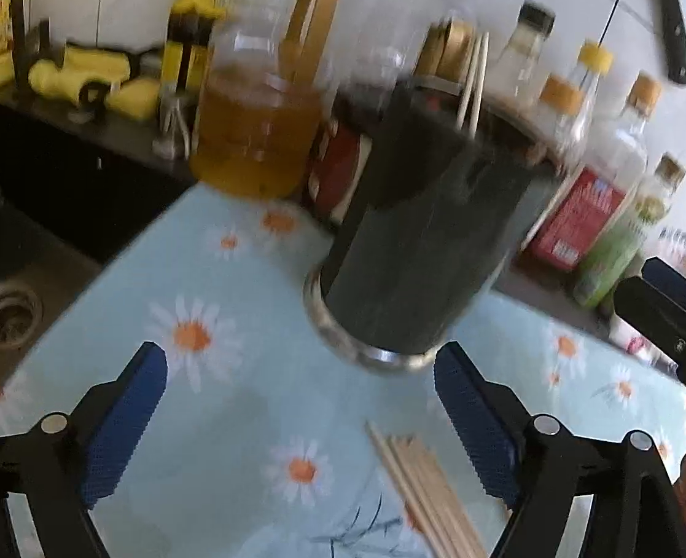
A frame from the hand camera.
* **camera depth of the daisy-print bench @ 237,459:** 18.0 centimeters
* **the surface at 268,8 z-depth:** 26.4 centimeters
* **farther of the surface at 258,483 and the surface at 23,182:** The surface at 23,182
* **straight-line distance the daisy-print bench @ 237,459 to the surface at 357,394:** 8.6 centimeters
* **depth gap the surface at 357,394 vs the surface at 152,518:** 9.2 centimeters
* **the surface at 268,8 → the surface at 23,182 length:** 41.9 centimeters
